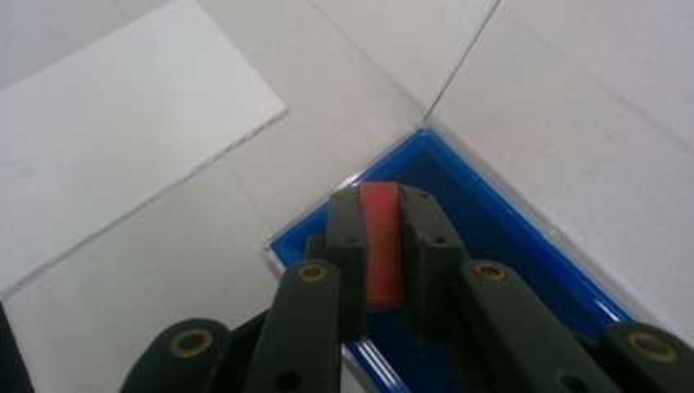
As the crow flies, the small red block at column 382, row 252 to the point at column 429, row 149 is 6.9 centimeters.
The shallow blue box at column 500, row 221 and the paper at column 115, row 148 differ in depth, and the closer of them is the shallow blue box.
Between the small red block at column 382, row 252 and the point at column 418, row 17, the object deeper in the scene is the point at column 418, row 17.
